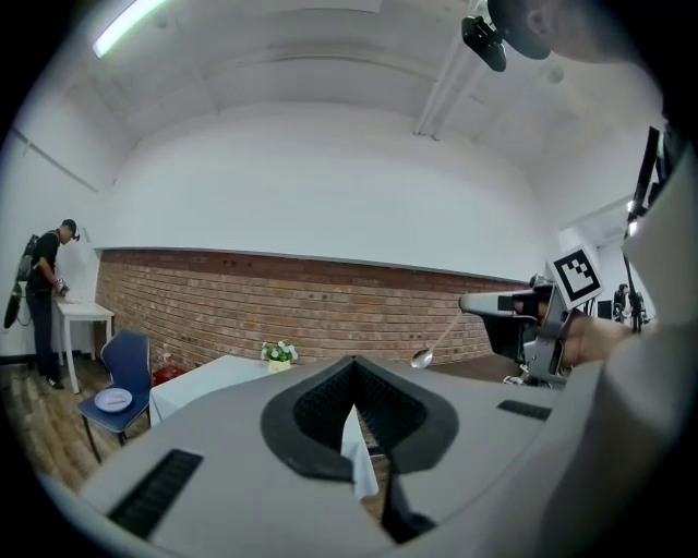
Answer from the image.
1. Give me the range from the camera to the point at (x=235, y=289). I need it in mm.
Close to 958 mm.
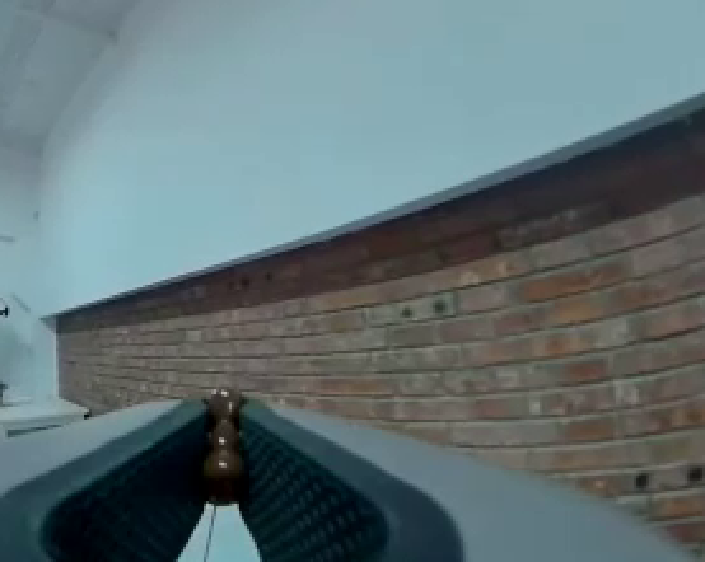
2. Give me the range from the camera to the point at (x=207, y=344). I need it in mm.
Close to 1386 mm.
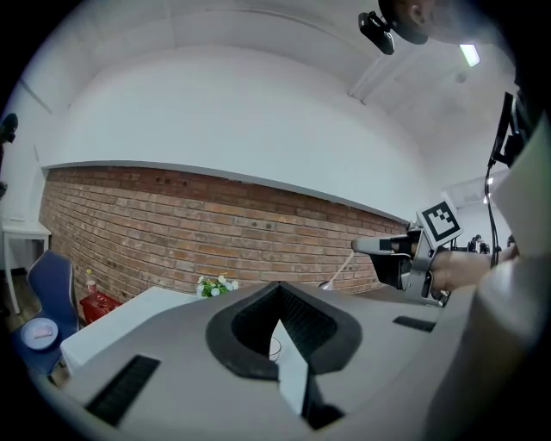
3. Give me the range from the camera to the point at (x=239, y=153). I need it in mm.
Close to 609 mm.
